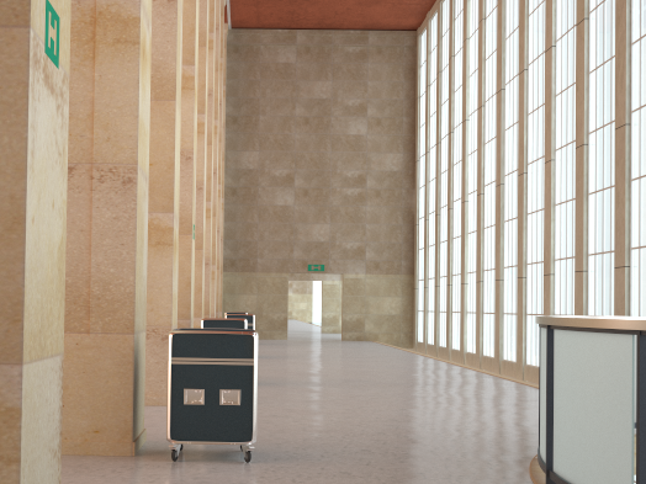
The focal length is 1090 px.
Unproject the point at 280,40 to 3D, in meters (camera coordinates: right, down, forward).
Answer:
(-2.40, -11.25, 61.11)

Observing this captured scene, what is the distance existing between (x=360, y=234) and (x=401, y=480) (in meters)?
49.4

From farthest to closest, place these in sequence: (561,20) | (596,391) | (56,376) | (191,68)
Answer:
1. (561,20)
2. (191,68)
3. (596,391)
4. (56,376)

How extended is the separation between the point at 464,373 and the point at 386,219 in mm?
30083

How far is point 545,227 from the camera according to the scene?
34.6 m

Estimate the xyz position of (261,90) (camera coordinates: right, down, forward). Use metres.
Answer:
(-3.43, -8.46, 61.07)

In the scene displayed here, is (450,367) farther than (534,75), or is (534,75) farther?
(534,75)

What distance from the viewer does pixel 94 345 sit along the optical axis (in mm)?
12994

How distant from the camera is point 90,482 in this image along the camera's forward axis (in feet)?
36.0

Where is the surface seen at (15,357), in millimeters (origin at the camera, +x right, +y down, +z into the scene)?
(-1862, 702, 6467)

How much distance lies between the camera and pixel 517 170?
127 feet

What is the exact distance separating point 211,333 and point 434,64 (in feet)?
150

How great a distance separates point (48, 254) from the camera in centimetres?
728

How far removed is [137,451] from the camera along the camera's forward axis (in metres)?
13.3

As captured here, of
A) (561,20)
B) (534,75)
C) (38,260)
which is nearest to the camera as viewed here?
(38,260)

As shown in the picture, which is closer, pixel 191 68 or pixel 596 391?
pixel 596 391

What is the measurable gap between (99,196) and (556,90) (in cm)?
2364

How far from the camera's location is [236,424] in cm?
1263

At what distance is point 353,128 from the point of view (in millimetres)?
61311

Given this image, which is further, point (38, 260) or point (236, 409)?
point (236, 409)

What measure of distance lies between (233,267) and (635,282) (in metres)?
35.6

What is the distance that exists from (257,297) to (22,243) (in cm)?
5398

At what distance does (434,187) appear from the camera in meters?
55.8
